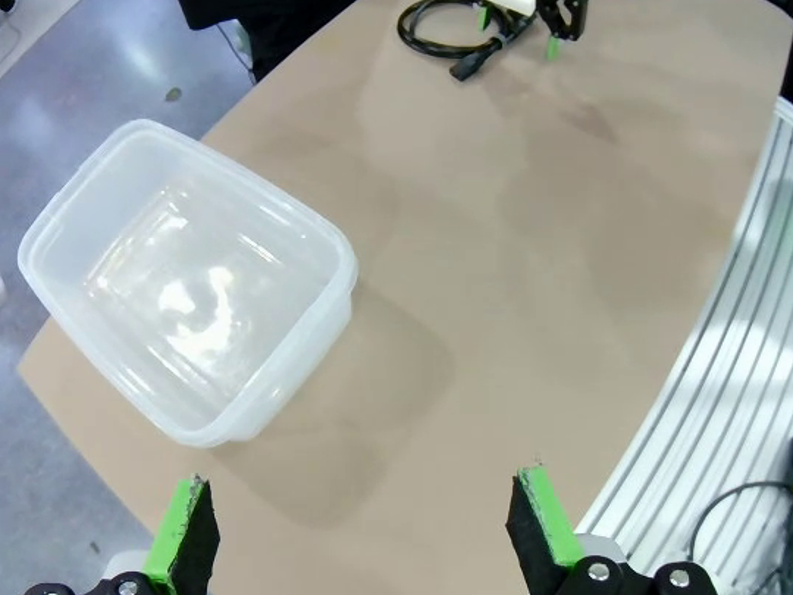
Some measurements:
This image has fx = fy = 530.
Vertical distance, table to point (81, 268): 3 cm.
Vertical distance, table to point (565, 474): 0 cm.
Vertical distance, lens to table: 47 cm.
